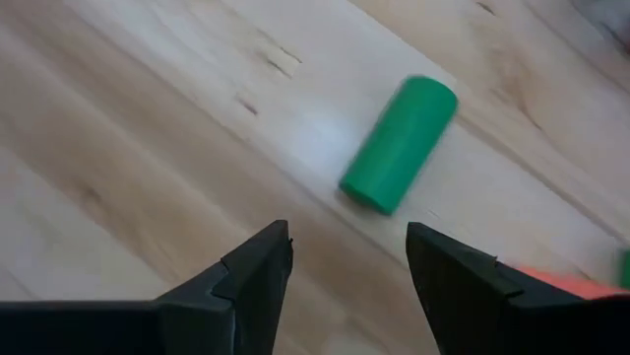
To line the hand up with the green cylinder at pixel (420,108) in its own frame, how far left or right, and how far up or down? Go 1.3 inches to the right and 1.4 inches up.
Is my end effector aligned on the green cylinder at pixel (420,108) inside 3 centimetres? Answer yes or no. No.
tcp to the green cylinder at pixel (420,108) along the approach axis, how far Still 1.8 inches.
